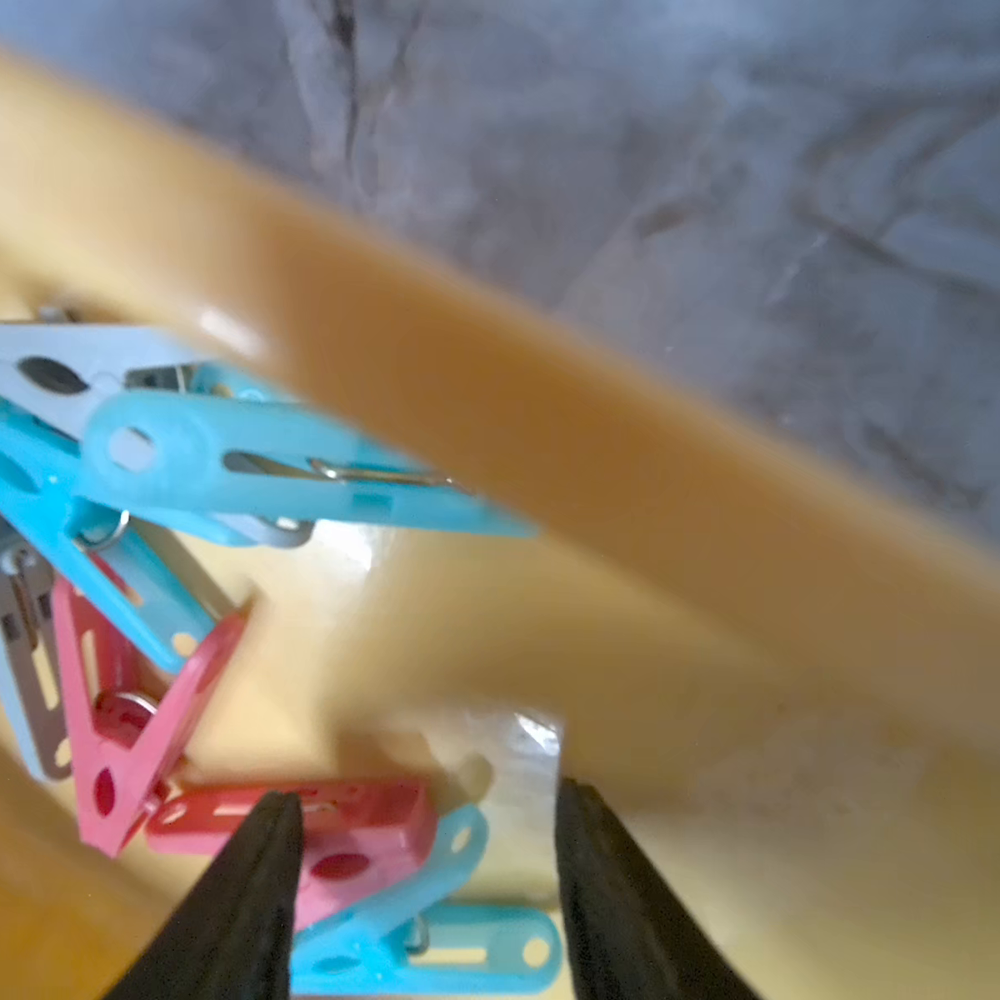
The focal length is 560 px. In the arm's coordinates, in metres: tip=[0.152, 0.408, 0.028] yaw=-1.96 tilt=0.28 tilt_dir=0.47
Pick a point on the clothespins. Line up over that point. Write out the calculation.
Clothespins: at (164, 468)
Where the gripper would land: (444, 784)
Offset right in the image ≈ -0.032 m
Offset up in the image ≈ 0.058 m
Image right, in the arm's axes = (cos(yaw), sin(yaw)) = (cos(-1.96), sin(-1.96)) = (-0.379, -0.925)
Image up, in the arm's axes = (-sin(yaw), cos(yaw)) = (0.925, -0.379)
Move = offset right × image right + offset up × image up = -0.032 × (-0.379, -0.925) + 0.058 × (0.925, -0.379) = (0.066, 0.008) m
Goal = tip + move = (0.152, 0.408) + (0.066, 0.008) = (0.218, 0.416) m
Length of the move = √(0.066² + 0.008²) = 0.066 m
Lined up already (within 0.02 m)? 0.066 ≥ 0.02, so no
